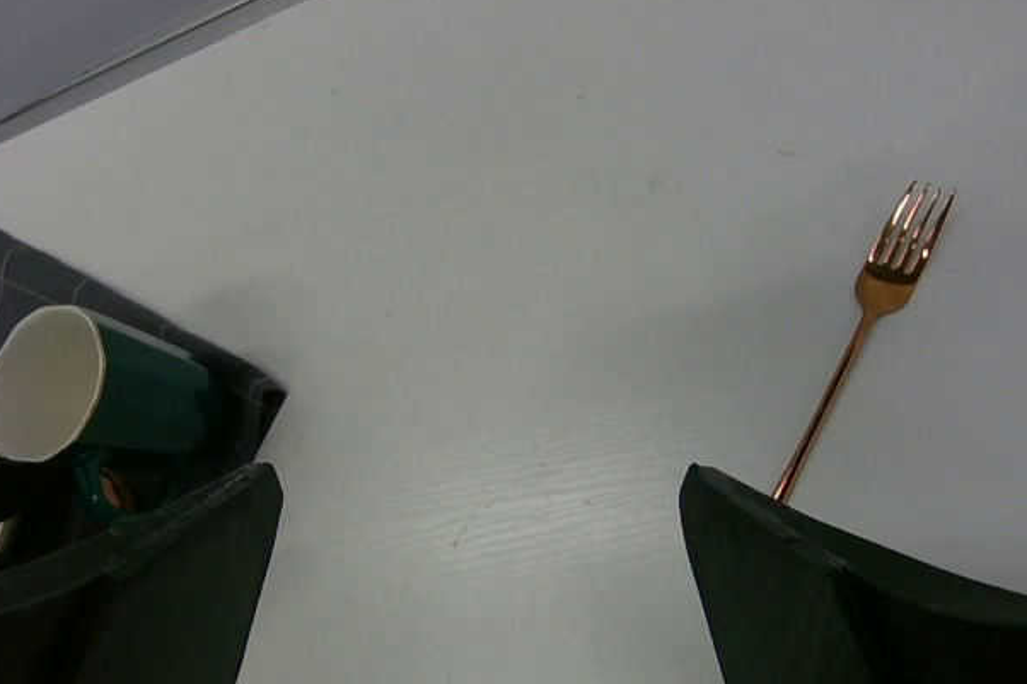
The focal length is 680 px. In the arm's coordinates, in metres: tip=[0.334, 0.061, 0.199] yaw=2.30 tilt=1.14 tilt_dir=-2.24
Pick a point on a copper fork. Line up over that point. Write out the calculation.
Copper fork: pixel (903, 248)
Where the gripper would land: (624, 520)
Offset right in the picture: about 0.135 m
Offset up in the picture: about 0.119 m
Picture right, in the arm's axes = (cos(yaw), sin(yaw)) = (cos(2.30), sin(2.30)) = (-0.666, 0.746)
Picture up, in the arm's axes = (-sin(yaw), cos(yaw)) = (-0.746, -0.666)
Move = offset right * picture right + offset up * picture up = 0.135 * (-0.666, 0.746) + 0.119 * (-0.746, -0.666) = (-0.179, 0.021) m
Goal = tip + move = (0.334, 0.061) + (-0.179, 0.021) = (0.155, 0.082) m
Distance to move = sqrt((-0.179)^2 + 0.021^2) = 0.180 m
Lined up before the move (within 0.02 m)? 0.180 >= 0.02, so no
